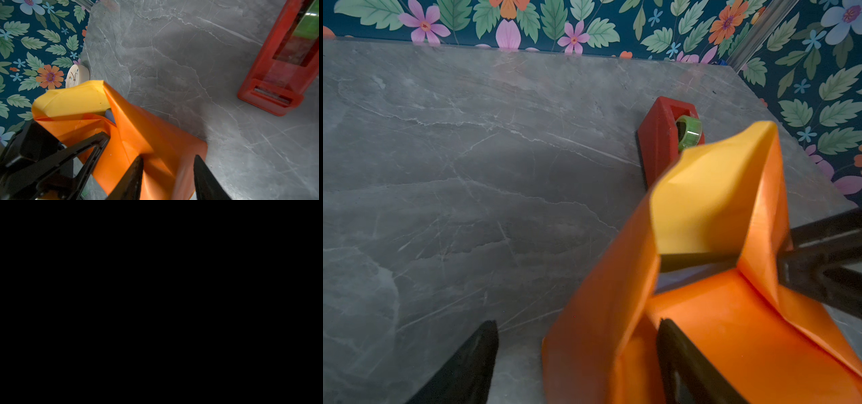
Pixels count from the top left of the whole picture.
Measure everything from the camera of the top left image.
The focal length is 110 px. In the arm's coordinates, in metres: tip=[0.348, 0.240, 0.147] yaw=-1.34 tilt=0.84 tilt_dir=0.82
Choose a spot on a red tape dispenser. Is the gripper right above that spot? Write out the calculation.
Red tape dispenser: at (279, 74)
Going straight down, the gripper lands at: (165, 161)
Error right in the picture ≈ 0.101 m
Error up in the picture ≈ 0.080 m
Picture right, in the arm's axes = (cos(yaw), sin(yaw)) = (cos(-1.34), sin(-1.34)) = (0.229, -0.973)
Picture up, in the arm's axes = (-sin(yaw), cos(yaw)) = (0.973, 0.229)
Move = error right × picture right + error up × picture up = 0.101 × (0.229, -0.973) + 0.080 × (0.973, 0.229) = (0.101, -0.080) m
Goal = tip + move = (0.348, 0.240) + (0.101, -0.080) = (0.449, 0.160) m
Length of the move = √(0.101² + (-0.080)²) = 0.129 m
Lined up (within 0.02 m)? 0.129 ≥ 0.02, so no
